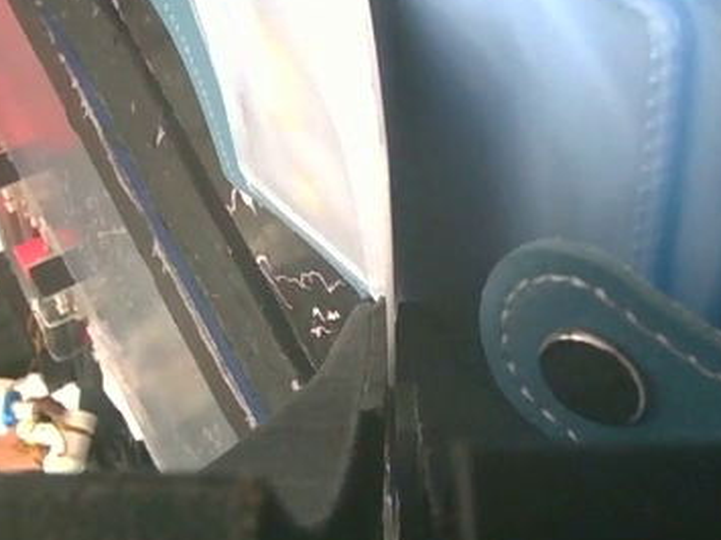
[INFO] the surface at (600,120) depth from viewpoint: 3.2 in
[INFO] camera range to the surface at (246,279): 11.3 in
[INFO] depth at the surface at (96,31): 12.5 in
[INFO] distance from the surface at (112,57) to the surface at (246,279): 3.8 in
[INFO] dist the surface at (642,338) to the surface at (250,319): 9.2 in
